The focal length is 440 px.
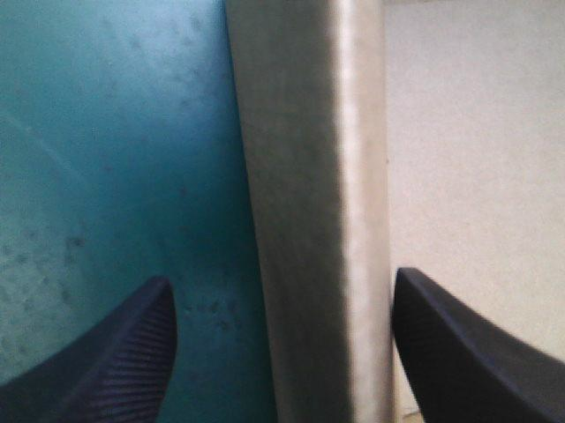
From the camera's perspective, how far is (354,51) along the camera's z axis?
8.7 cm

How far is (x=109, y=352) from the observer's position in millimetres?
81

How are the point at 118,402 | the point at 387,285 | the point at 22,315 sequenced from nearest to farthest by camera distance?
the point at 118,402 < the point at 387,285 < the point at 22,315

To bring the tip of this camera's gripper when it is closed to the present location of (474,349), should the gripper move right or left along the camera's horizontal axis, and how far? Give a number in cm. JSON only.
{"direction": "right", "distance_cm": 3.3}

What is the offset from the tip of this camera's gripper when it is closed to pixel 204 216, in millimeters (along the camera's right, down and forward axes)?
(-29, -22, 40)

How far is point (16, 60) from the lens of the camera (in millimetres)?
141

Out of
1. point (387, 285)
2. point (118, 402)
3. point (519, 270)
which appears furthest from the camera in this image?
point (519, 270)

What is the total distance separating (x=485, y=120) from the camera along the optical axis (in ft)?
0.576

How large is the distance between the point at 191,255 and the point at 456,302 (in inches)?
3.84

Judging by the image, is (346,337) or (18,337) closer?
(346,337)

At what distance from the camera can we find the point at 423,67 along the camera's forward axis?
0.546ft

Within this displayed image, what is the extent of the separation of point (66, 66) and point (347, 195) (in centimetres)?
10.8

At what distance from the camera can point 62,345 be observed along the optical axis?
0.158 m

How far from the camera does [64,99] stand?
0.480 feet

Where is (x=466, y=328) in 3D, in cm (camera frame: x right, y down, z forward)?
(3.6, 2.7, 8.5)

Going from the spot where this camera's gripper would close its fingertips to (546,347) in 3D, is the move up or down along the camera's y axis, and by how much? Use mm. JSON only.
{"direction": "down", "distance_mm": 41}

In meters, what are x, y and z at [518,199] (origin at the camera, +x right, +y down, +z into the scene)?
(0.101, 0.004, 0.185)

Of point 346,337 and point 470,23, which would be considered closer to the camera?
point 346,337

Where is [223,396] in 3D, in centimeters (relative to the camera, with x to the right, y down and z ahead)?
(-2.2, 8.2, 17.5)

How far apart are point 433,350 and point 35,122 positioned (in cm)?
13.6

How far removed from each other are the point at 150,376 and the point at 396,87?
12.8cm

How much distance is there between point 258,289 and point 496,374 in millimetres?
110

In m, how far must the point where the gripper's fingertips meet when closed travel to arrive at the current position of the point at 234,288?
0.052

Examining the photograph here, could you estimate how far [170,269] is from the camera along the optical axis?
161 millimetres

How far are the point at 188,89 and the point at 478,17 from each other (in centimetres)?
11.3

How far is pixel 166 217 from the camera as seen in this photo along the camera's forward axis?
6.21 inches

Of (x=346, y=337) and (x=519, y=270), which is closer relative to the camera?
(x=346, y=337)
